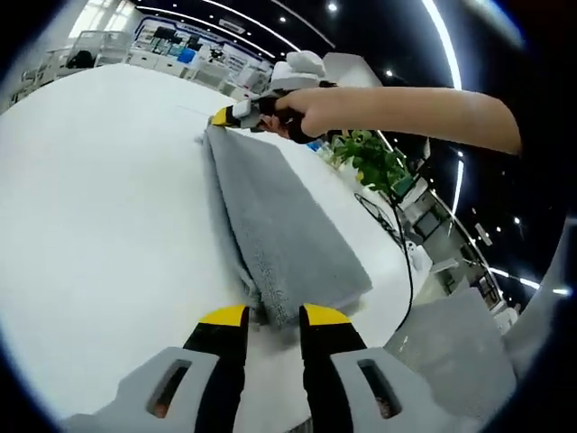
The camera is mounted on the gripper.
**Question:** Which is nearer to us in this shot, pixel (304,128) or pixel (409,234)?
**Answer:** pixel (304,128)

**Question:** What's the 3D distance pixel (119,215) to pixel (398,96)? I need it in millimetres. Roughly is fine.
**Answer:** 269 millimetres

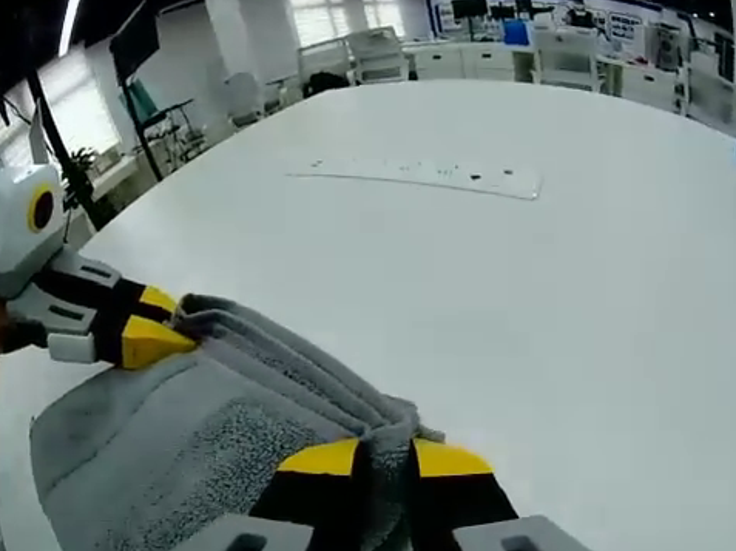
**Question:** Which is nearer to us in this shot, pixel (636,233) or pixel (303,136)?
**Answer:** pixel (636,233)

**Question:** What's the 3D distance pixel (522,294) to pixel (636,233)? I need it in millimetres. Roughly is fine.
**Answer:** 125 millimetres

